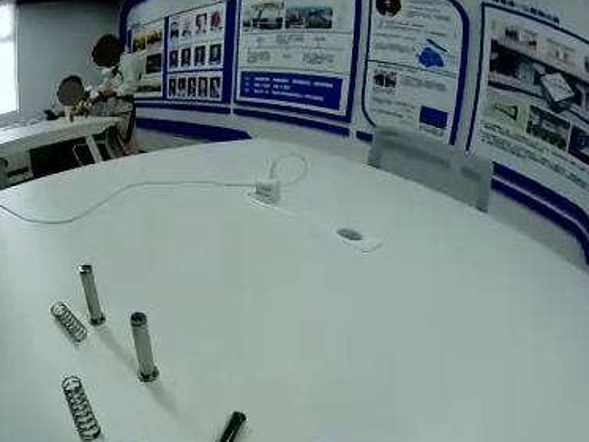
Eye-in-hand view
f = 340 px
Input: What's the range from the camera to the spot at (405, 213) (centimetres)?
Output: 68.1
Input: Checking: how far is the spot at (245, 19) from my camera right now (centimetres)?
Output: 263.1
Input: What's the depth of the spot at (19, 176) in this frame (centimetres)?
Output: 294.9
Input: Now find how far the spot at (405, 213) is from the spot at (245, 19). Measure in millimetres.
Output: 2743
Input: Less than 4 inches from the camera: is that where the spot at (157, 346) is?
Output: No.
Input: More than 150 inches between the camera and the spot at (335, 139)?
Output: No.
